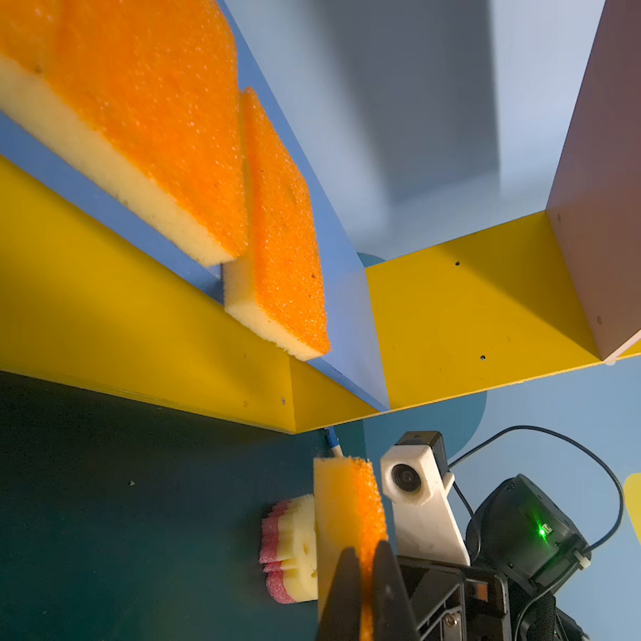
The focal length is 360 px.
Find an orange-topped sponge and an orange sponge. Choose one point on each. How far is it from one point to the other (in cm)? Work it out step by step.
Orange-topped sponge: pixel (275, 279), depth ≈ 15.3 cm
Orange sponge: pixel (354, 519), depth ≈ 9.3 cm
Difference in the image plane ≈ 7.8 cm
Depth difference = 15.3 − 9.3 = 6.0 cm
Straight-line distance = √(difference in the image plane² + depth difference²) = √(7.8² + 6.0²) = 9.8 cm
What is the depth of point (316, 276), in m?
0.207
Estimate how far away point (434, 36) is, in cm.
35.9
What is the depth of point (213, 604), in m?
0.295
